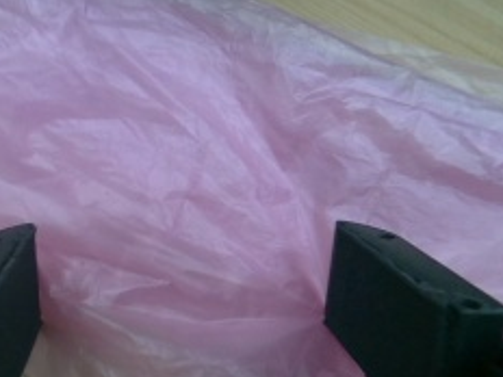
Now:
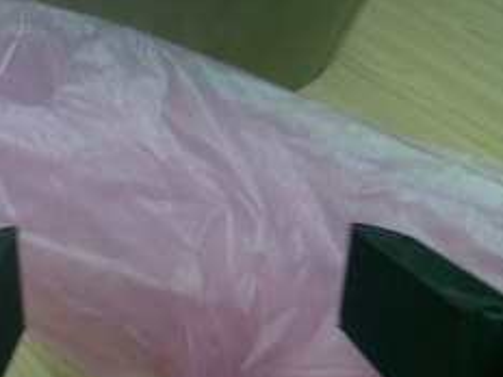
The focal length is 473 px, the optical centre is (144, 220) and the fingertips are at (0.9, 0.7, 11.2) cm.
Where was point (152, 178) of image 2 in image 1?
[76, 96]
